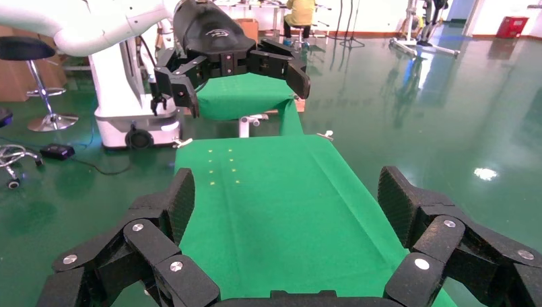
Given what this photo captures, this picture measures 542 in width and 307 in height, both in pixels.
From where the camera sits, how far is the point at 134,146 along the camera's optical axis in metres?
1.884

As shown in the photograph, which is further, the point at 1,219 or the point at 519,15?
the point at 519,15

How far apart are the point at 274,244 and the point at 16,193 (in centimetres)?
170.1

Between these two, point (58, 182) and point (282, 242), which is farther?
point (58, 182)

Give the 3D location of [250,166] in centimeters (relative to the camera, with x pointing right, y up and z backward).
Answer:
(-6.7, -4.2, -94.5)

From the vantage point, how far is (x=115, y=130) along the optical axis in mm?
1844

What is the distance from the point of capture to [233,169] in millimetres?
928

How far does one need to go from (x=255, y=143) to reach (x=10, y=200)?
146.7 cm

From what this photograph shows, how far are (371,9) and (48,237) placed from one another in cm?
524.8

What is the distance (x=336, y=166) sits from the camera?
0.952m

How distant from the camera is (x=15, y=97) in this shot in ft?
8.674

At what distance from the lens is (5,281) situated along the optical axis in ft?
3.803

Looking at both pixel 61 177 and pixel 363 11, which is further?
pixel 363 11

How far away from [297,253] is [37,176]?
181.4cm

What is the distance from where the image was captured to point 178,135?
6.613 ft

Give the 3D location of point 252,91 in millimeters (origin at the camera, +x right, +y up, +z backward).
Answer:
(-91, 311, -1475)

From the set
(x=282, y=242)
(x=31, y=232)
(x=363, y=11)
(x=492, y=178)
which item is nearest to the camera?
(x=282, y=242)

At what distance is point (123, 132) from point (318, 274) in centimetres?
166.3

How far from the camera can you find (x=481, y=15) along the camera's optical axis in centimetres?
516.8

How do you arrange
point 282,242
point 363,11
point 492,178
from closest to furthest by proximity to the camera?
point 282,242 → point 492,178 → point 363,11

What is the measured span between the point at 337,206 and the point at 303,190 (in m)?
0.108

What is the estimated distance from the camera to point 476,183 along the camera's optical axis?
6.247ft

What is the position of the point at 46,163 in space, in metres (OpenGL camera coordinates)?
(-1.431, -0.066, -1.838)
